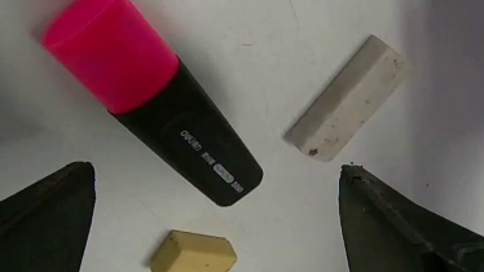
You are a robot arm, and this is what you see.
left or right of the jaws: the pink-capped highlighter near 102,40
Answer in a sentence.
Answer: Horizontally, the pink-capped highlighter near 102,40 is offset from the gripper to the left.
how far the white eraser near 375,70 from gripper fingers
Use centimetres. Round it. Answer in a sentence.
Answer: The Euclidean distance from the gripper fingertips to the white eraser near 375,70 is 8cm.
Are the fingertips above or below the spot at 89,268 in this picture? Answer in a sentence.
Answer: In the picture, the fingertips are above the spot at 89,268.
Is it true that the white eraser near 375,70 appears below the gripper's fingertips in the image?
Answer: No.
